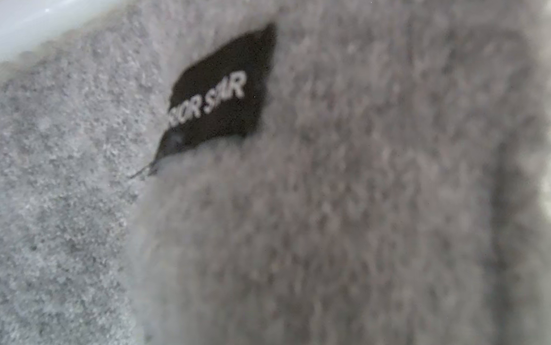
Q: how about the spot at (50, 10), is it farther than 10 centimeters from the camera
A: yep
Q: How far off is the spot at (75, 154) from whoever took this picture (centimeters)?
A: 13.2 centimeters
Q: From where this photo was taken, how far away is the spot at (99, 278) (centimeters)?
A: 15.5 centimeters
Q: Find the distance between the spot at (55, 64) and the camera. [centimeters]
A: 12.9 centimeters
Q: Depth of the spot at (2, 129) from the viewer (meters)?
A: 0.136 meters
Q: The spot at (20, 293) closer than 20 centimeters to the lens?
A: yep
